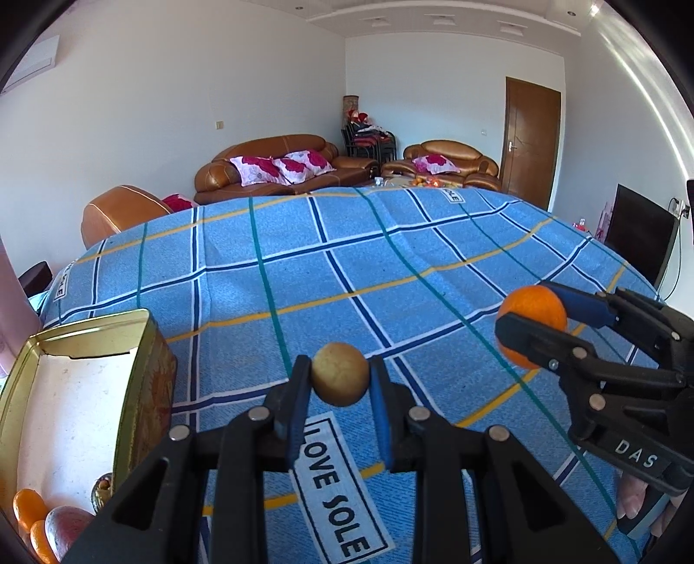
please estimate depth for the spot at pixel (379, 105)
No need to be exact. around 341 cm
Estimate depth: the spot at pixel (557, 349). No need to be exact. around 8 cm
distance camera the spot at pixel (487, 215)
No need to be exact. around 37 cm
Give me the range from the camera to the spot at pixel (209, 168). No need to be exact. around 205 cm
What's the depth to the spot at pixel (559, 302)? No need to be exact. around 11 cm
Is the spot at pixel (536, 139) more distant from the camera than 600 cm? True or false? false
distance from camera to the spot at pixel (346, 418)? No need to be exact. around 15 cm
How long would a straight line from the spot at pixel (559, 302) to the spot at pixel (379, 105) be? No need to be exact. around 453 cm
